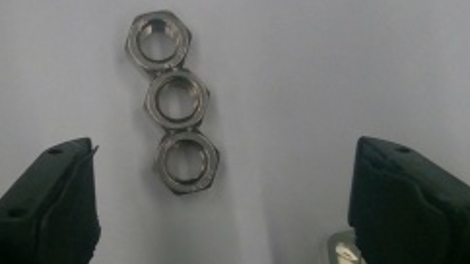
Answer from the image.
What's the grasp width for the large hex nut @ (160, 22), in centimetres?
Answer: Roughly 2 centimetres.
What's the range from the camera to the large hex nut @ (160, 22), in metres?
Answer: Roughly 0.14 metres.
